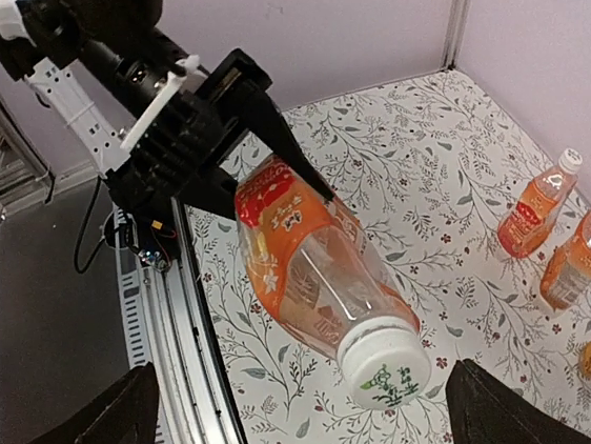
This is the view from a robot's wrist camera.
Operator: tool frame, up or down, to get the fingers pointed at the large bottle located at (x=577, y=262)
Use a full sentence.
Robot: For pointing at the large bottle located at (x=577, y=262), the required vertical shift in the tool frame is down.
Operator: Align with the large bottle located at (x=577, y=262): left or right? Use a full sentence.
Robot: Compared with the jaws, the large bottle located at (x=577, y=262) is off to the right.
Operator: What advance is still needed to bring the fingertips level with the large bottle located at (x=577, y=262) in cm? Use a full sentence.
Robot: The gripper's remaining advance to be level with the large bottle located at (x=577, y=262) is 22.8 cm.
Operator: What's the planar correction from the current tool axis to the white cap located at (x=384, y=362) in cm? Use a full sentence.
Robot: In its own frame, the gripper should go toward the white cap located at (x=384, y=362) by 2.5 cm right and 0.0 cm up.
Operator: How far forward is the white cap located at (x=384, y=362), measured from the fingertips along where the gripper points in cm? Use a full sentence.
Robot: In the gripper's forward direction, the gap from the tips to the white cap located at (x=384, y=362) measures 0.8 cm.
